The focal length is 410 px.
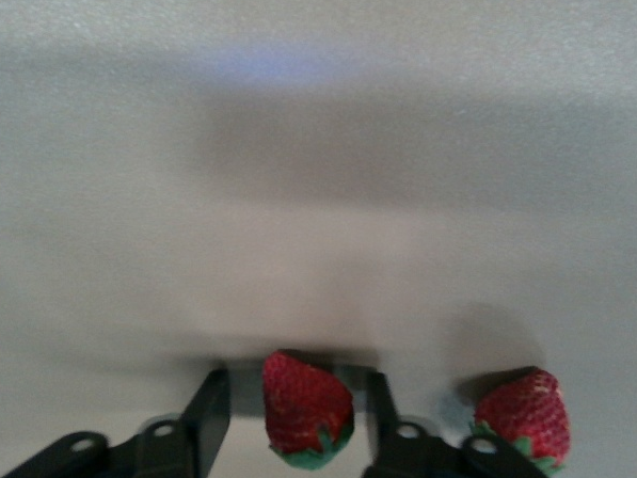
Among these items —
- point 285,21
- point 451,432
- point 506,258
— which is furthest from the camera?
point 451,432

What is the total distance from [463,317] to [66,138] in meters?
0.138

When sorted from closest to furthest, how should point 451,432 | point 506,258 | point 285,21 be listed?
point 285,21 < point 506,258 < point 451,432

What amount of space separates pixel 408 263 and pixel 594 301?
0.228 feet

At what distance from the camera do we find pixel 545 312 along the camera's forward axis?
0.470ft

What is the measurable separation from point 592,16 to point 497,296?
8.7 cm

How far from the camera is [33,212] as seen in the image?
5.06 inches

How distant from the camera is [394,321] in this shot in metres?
0.144

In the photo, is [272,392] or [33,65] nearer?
[33,65]

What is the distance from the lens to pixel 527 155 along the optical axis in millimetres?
123

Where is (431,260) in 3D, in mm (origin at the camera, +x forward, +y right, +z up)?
(136, 37, -7)

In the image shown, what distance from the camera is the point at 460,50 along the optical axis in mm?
112

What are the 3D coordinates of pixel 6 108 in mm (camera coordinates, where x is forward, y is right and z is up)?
(117, -87, 37)

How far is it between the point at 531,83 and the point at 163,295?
0.131m

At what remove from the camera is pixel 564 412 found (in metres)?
0.140

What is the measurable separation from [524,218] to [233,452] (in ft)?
0.466

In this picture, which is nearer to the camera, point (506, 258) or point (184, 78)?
point (184, 78)

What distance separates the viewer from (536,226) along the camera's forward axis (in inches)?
5.18

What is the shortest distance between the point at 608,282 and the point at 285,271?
0.111 metres

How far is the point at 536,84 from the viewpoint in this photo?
0.380ft

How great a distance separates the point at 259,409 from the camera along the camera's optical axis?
15.8cm

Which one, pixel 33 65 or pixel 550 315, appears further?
pixel 550 315

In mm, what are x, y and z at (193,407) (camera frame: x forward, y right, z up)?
(130, -39, -53)
